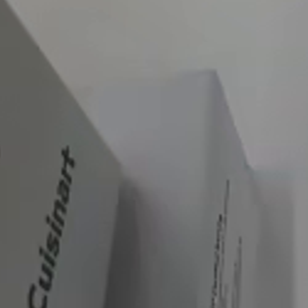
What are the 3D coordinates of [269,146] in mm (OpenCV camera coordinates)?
(44, -3, 281)

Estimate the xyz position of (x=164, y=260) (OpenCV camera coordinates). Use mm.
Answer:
(3, 28, 197)

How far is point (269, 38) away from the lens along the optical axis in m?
0.32

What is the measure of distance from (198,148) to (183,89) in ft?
0.08

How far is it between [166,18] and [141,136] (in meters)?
0.13

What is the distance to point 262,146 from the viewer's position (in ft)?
0.92

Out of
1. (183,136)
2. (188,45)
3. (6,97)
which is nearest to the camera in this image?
(6,97)

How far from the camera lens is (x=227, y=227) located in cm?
22.3

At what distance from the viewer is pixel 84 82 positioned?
1.100 ft

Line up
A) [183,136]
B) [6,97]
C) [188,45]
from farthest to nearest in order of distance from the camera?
[188,45], [183,136], [6,97]

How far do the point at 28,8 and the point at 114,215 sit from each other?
0.20 m

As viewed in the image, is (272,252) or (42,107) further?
(272,252)

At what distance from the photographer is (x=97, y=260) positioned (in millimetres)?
189

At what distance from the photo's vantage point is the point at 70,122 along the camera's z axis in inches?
7.26

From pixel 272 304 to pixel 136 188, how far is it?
64mm

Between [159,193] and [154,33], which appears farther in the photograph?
[154,33]

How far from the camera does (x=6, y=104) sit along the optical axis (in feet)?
0.51

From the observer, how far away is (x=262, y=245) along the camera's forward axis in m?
0.26

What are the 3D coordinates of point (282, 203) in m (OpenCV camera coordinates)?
(0.045, 0.018, 0.263)

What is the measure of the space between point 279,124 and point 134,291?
0.382 ft

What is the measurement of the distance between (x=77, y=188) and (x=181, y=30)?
0.17 metres

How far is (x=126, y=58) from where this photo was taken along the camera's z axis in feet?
1.10

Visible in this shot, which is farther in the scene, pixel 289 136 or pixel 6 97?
pixel 289 136
